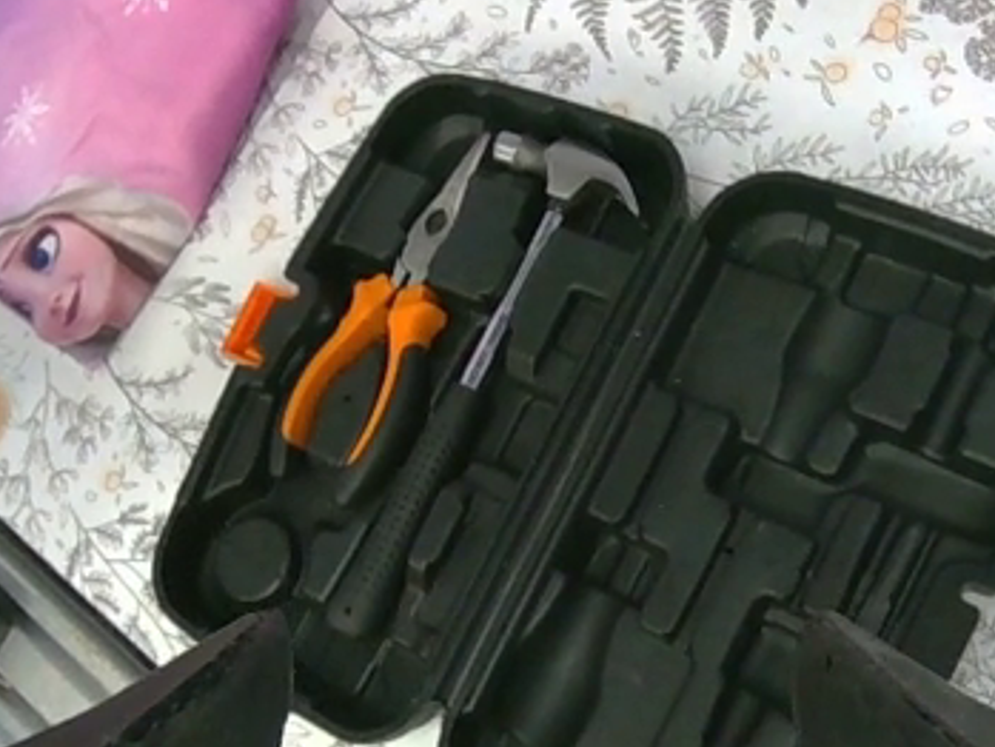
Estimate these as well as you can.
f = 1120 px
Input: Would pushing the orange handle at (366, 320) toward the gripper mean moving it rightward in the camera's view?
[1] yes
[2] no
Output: 1
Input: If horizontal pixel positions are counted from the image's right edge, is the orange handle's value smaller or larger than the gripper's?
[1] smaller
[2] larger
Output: 2
